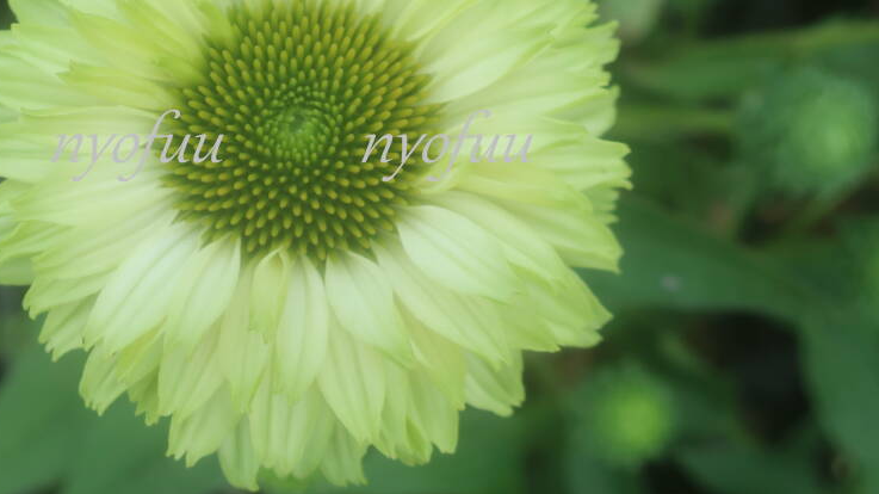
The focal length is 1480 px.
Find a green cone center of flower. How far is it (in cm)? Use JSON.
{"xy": [301, 129], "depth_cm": 19.0}
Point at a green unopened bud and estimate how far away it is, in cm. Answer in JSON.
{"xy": [809, 133], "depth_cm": 20.7}
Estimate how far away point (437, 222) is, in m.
0.174
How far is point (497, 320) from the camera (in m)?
0.166
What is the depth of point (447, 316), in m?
0.168
